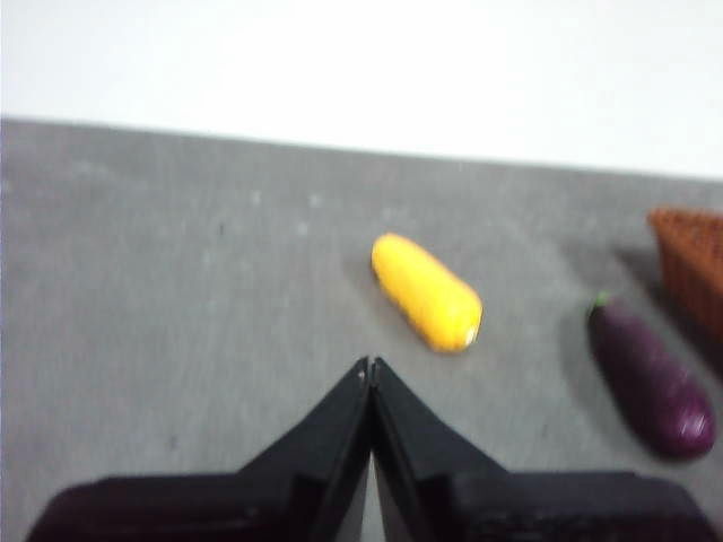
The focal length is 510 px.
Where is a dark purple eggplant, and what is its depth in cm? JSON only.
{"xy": [652, 378], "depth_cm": 32.7}
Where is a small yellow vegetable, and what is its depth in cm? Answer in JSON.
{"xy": [428, 291], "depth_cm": 37.5}
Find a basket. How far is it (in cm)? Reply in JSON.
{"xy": [691, 260], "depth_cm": 44.0}
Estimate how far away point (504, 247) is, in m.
0.54
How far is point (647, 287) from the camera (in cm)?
50.6
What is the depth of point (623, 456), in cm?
31.3
